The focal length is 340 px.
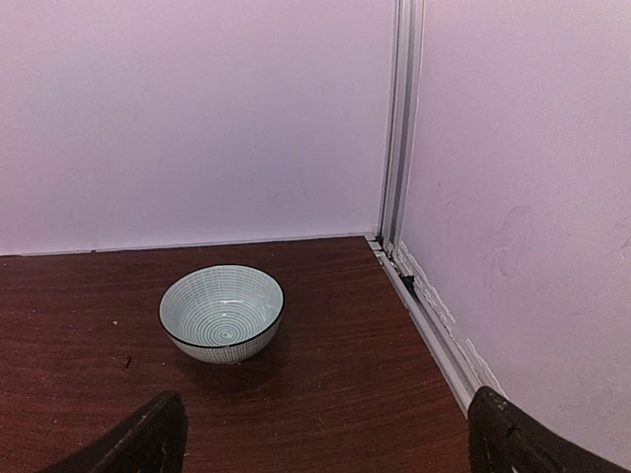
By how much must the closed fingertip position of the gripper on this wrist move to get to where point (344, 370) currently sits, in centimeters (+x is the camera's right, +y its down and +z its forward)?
(2.0, 7.0, 19.8)

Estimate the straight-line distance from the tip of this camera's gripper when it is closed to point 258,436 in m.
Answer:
0.175

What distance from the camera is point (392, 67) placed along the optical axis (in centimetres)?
39.8

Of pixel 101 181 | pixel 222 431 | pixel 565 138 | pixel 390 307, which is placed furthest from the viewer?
pixel 101 181

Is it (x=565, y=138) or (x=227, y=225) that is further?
(x=227, y=225)

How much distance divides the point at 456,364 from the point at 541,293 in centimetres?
12.7

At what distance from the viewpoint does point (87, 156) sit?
0.387 m

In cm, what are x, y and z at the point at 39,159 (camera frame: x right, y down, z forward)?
(-42.2, -11.4, 37.1)

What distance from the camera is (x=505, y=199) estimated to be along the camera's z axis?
0.271 metres

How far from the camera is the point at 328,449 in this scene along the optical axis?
21.8 cm

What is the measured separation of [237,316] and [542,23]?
37.5cm

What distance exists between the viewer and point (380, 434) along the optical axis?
23.1cm

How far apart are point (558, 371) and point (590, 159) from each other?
168mm

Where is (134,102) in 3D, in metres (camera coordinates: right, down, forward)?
(-0.244, -0.173, 0.369)

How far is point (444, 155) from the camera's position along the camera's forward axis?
0.360m

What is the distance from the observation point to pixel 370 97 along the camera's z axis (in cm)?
41.6

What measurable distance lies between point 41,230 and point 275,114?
428 millimetres

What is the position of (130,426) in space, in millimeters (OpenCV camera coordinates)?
(-49, 50, 67)

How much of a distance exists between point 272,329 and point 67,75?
432 millimetres

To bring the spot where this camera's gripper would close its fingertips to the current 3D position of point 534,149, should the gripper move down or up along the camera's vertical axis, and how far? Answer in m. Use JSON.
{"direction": "up", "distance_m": 0.124}

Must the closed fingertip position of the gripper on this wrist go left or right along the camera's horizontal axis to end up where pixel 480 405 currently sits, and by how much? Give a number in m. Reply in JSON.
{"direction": "right", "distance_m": 0.047}

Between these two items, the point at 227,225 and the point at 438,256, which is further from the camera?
the point at 227,225

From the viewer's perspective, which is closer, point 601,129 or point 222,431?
point 601,129

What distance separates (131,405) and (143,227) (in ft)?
0.941

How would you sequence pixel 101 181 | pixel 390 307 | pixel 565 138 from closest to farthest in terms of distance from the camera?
pixel 565 138 < pixel 390 307 < pixel 101 181

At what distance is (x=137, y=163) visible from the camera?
16.03 inches

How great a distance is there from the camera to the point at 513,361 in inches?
10.36
